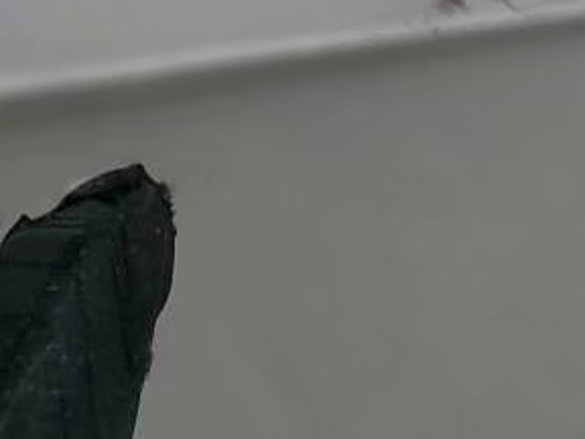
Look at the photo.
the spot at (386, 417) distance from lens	976mm
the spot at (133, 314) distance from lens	91mm
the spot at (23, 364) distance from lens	71mm
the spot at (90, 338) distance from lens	81mm
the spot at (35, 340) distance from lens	73mm
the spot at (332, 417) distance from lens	963mm
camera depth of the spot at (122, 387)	91mm
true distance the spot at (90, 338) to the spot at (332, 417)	909mm
